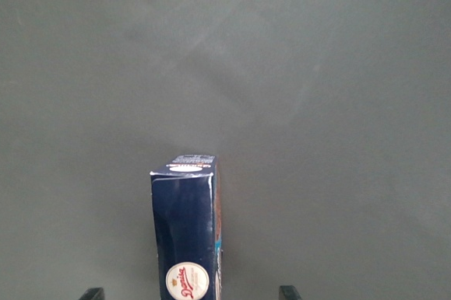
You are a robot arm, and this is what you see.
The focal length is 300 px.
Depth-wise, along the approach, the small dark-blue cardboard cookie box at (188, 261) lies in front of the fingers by 2.8 cm.
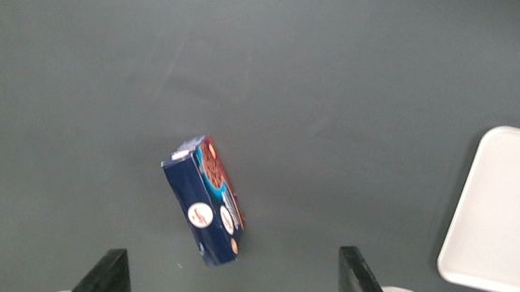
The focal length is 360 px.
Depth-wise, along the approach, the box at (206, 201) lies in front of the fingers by 27.8 cm.
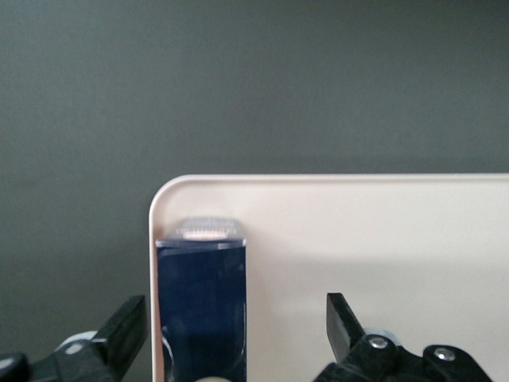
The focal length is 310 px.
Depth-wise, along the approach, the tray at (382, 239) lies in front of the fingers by 12.2 cm.
